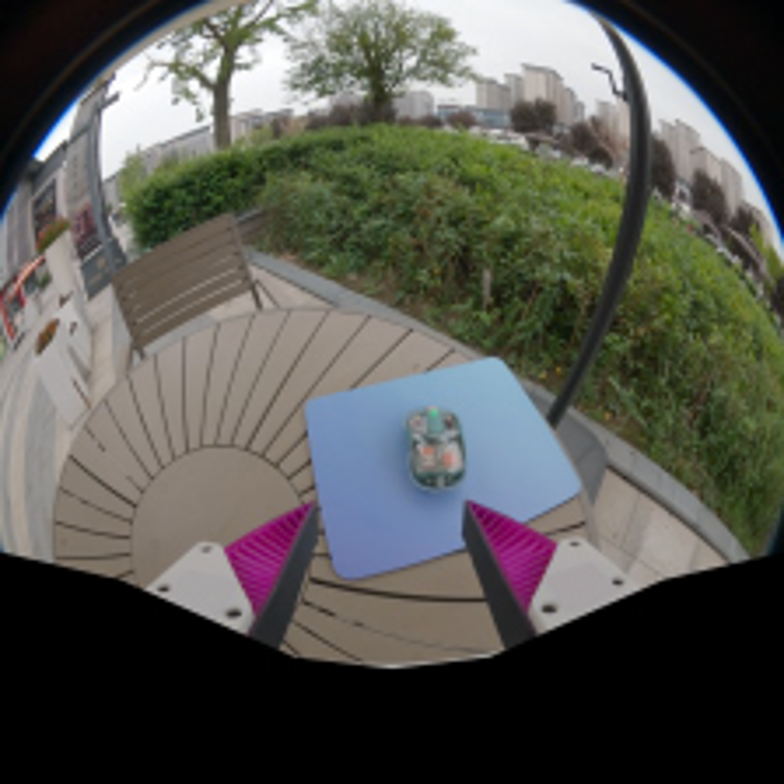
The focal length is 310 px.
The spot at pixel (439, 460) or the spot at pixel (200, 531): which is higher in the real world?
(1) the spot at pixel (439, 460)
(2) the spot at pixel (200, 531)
(1)
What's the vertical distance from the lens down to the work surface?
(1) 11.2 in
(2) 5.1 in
(1)
